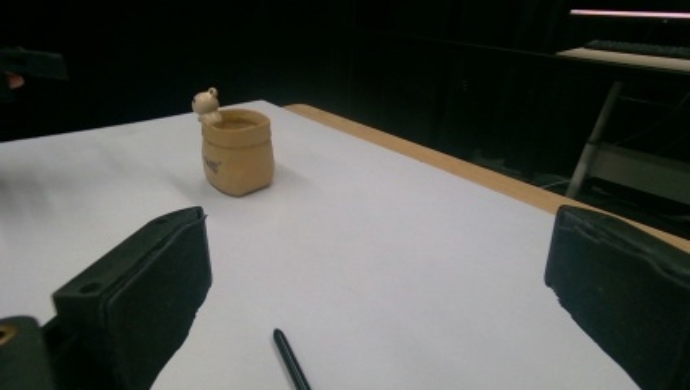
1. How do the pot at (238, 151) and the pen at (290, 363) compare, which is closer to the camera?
The pen
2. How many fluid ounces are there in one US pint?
16 fluid ounces
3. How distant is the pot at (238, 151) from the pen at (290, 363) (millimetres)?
227 millimetres
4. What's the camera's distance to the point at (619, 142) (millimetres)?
1563 millimetres
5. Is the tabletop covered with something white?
Yes, it is.
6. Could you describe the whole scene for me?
Two dark gripper fingers frame a table with a white surface and a wooden edge. A tan container with a small pale animal figure on its rim stands toward the back, and a thin dark stick-like object lies near the front. The background is mostly black, with a keyboard on a light surface at the upper right.
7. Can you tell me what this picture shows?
It shows a robot gripper's view of a white-covered table with a tan pot-like container and a slim dark pen-like object on it.
